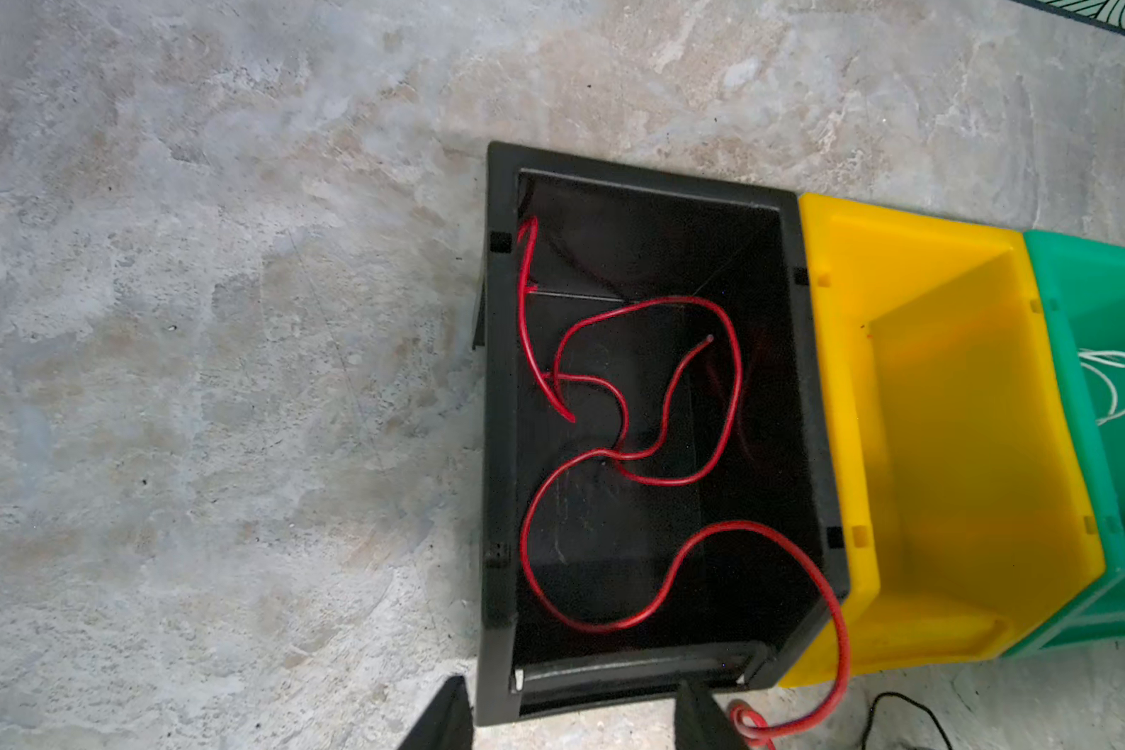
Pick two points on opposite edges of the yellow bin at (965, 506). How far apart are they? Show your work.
Actual span ≈ 18.3 cm
Opposite edges: (934, 218), (982, 658)
Span in pixels = √((982 - 934)² + (658 - 218)²) = 443 px
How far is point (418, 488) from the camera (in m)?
0.205
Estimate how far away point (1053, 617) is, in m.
0.201
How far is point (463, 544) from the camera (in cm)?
20.5
